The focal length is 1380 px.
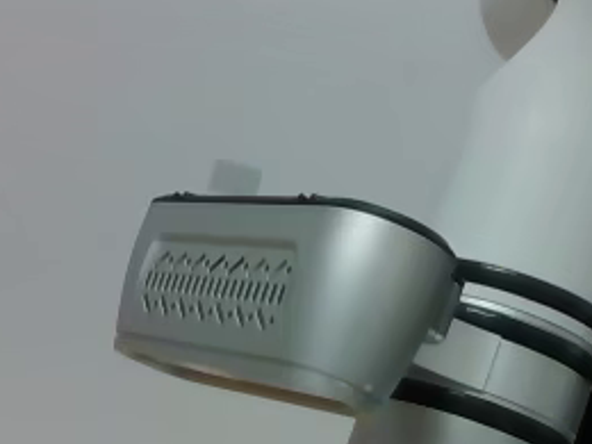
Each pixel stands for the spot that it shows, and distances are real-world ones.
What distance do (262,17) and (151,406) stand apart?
24.9 cm

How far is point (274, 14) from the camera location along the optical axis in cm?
84.8

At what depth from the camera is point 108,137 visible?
86.5cm

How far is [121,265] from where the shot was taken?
2.834ft

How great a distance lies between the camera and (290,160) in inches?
33.30

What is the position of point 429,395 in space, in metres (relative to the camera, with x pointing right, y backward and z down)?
(0.037, -0.385, 0.048)

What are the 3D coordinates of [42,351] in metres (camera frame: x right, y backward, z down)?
(-0.162, -0.873, 0.082)

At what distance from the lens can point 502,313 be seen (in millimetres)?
390

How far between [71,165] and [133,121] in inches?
1.89

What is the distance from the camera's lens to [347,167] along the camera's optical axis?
840mm

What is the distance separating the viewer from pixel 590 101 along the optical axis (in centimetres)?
42.2

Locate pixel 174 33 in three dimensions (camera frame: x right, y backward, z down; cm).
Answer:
(-7.5, -85.8, -11.5)

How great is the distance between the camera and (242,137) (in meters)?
0.851

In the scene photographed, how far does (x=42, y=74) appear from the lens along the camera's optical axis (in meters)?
0.872
